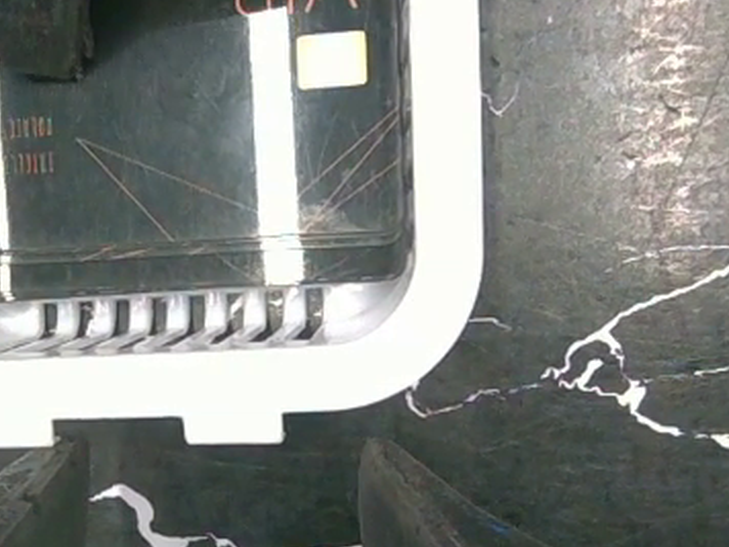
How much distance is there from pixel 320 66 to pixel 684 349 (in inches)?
3.14

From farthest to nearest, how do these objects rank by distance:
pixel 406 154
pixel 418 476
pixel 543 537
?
pixel 543 537
pixel 406 154
pixel 418 476

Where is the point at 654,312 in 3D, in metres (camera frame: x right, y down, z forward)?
(0.050, 0.007, 0.163)

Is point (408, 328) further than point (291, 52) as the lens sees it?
No

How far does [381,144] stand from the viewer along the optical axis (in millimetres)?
148

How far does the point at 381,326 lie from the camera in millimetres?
123

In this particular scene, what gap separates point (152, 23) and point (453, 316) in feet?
0.24

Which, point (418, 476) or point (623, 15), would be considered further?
point (623, 15)

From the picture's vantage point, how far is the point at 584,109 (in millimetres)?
164

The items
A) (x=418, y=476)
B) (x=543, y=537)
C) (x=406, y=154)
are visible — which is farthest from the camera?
(x=543, y=537)

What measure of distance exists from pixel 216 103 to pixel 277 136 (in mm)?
12

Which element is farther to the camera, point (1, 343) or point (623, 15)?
point (623, 15)

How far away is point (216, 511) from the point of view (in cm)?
16.6

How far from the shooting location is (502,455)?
0.537 feet

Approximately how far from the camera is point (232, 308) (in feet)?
0.48

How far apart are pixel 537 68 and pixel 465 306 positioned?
5.9cm

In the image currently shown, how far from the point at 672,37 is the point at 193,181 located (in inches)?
3.37

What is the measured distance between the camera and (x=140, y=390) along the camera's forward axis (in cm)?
12.4

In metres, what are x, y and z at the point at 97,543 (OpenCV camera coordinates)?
(-0.053, 0.054, 0.167)

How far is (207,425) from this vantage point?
12.5 cm

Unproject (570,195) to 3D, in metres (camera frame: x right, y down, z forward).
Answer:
(0.035, -0.013, 0.164)

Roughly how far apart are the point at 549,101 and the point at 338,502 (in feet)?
0.27

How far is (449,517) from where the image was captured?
0.340ft
